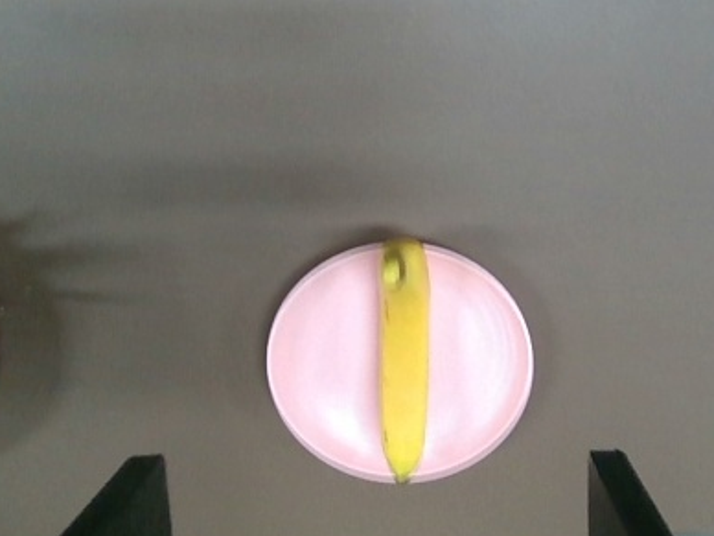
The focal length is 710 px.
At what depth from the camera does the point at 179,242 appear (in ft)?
1.776

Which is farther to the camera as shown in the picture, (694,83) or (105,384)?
(105,384)

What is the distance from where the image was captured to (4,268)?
0.560 m

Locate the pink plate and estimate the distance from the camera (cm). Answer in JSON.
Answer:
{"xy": [313, 360], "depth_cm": 55.4}

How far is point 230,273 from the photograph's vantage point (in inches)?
21.55

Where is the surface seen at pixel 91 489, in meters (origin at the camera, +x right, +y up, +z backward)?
(-0.219, -0.182, -0.630)

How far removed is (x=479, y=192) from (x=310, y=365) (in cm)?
18.4

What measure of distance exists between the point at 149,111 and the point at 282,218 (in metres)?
0.118

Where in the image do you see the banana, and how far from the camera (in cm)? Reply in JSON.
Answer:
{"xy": [403, 360], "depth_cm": 51.2}

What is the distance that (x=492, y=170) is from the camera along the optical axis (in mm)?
501

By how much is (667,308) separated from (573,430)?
0.412 ft

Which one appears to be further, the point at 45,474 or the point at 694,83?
the point at 45,474

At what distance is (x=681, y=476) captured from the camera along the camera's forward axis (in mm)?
583

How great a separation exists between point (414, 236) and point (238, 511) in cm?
28.6

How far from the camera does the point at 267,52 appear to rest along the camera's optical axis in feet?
1.588

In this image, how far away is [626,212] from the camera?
50.4 cm

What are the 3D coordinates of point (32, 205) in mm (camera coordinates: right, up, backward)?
(-235, 47, -539)

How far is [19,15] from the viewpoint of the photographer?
489 millimetres

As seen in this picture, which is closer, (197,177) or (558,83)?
(558,83)
